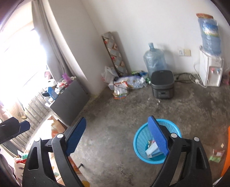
At what distance from the camera does the black rice cooker located at (163, 86) appear?
a. 68.4 cm
b. 41.4 cm
a

How do the spot at pixel (81, 90) and the spot at pixel (129, 165) compare, which is closer to the camera?
a. the spot at pixel (129, 165)
b. the spot at pixel (81, 90)
a

depth check: the spot at pixel (58, 140) beyond the spot at pixel (179, 62)?
a. Yes
b. No
b

i need the depth for the spot at pixel (151, 60)
a. 47.6 cm
b. 87.6 cm
b

Camera distance of the spot at pixel (65, 97)?
a. 59.7 cm
b. 100.9 cm
c. 288.2 cm
d. 170.5 cm
b

